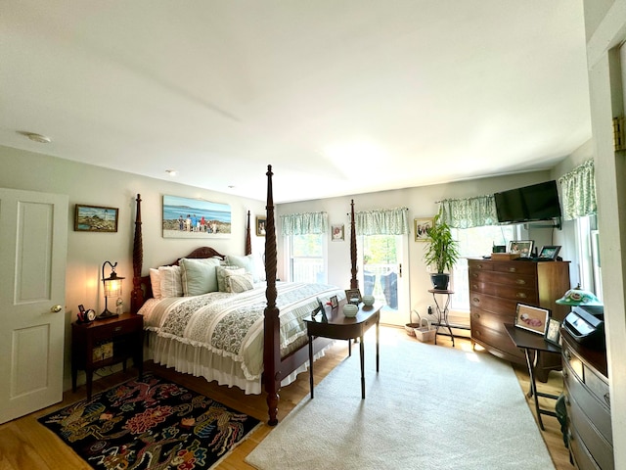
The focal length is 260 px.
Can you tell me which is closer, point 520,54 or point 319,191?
point 520,54

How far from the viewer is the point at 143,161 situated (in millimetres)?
2818

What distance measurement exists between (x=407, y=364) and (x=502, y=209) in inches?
92.1

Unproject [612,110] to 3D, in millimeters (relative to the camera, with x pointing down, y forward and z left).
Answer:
(-358, 737, -861)

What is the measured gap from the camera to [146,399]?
2.42 metres

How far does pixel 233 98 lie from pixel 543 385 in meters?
3.80

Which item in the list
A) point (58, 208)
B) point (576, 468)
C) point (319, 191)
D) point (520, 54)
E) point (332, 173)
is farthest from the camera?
point (319, 191)

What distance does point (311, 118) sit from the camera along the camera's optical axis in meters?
1.93

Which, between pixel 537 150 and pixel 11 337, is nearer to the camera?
pixel 11 337

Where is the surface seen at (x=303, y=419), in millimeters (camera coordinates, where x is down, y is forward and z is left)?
(1511, 2104, 76)

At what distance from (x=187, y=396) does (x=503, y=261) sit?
364 centimetres

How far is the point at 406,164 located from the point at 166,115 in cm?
252

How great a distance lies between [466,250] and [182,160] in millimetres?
4111

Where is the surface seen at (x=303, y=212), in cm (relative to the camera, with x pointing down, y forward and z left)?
(-45, 530, 19)

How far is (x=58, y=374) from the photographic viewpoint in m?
2.43

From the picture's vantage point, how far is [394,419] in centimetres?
208

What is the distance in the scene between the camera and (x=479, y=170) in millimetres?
3430

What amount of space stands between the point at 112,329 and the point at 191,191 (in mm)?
2147

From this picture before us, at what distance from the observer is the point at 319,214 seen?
16.6 feet

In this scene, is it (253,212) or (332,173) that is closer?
(332,173)

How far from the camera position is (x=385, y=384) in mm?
2615

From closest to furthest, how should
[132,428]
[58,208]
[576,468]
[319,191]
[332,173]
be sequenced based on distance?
[576,468]
[132,428]
[58,208]
[332,173]
[319,191]

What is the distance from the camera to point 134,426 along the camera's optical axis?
2.06 meters
